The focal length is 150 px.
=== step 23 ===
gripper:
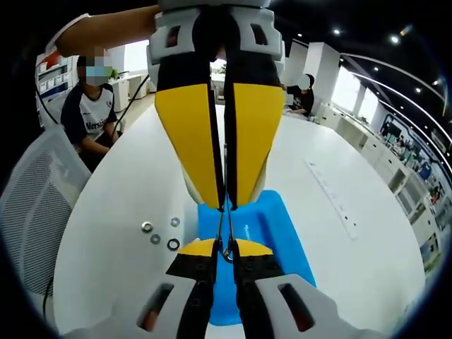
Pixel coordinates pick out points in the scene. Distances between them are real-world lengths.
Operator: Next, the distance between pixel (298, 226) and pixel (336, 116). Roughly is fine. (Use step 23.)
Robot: 3.2 m
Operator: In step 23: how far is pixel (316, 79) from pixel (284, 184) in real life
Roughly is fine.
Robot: 4.2 m
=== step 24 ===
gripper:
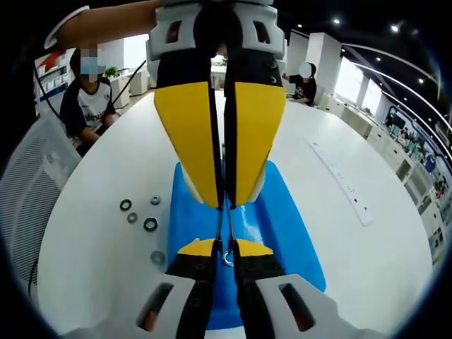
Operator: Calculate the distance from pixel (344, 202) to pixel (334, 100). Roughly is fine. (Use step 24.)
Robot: 3.3 m
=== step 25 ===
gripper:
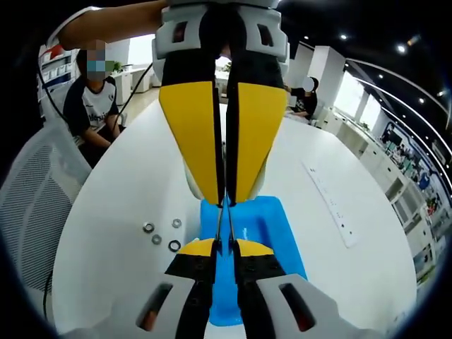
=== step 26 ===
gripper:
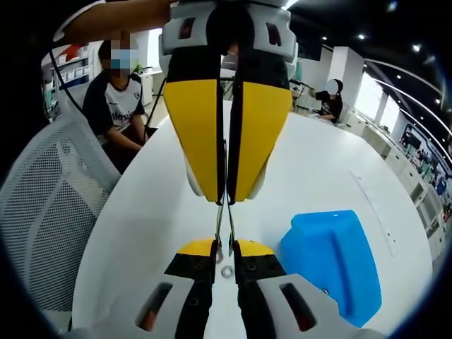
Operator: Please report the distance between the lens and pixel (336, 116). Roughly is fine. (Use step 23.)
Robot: 2.3 m
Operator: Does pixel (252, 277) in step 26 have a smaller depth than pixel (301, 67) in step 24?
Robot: yes
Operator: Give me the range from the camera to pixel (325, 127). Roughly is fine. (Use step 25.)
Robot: 2.7 m
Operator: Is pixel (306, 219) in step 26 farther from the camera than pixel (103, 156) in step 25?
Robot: no
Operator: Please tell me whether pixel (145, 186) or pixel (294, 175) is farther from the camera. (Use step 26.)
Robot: pixel (294, 175)
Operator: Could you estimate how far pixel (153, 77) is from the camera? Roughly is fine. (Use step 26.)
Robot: 2.9 m
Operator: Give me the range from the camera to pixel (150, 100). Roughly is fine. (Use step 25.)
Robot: 2.8 m
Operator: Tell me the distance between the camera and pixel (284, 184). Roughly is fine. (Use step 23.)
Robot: 0.3 m
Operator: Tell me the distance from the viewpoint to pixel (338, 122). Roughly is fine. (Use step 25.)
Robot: 2.3 m
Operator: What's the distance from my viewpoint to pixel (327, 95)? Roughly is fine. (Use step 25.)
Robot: 3.0 m
